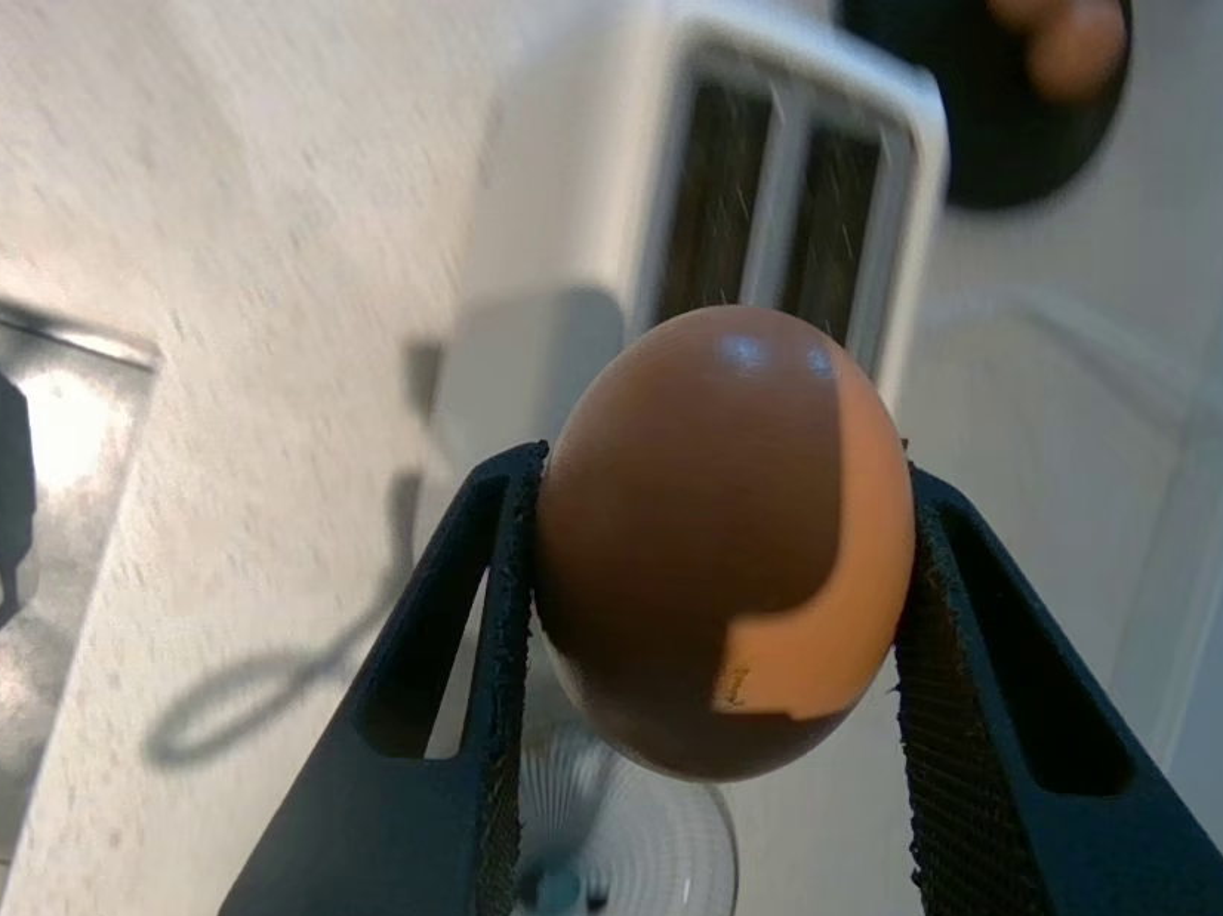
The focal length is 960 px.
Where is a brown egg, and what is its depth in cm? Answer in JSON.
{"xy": [726, 493], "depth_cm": 9.8}
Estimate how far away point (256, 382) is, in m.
0.385
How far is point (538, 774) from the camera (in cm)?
45.2
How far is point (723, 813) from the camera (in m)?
0.490
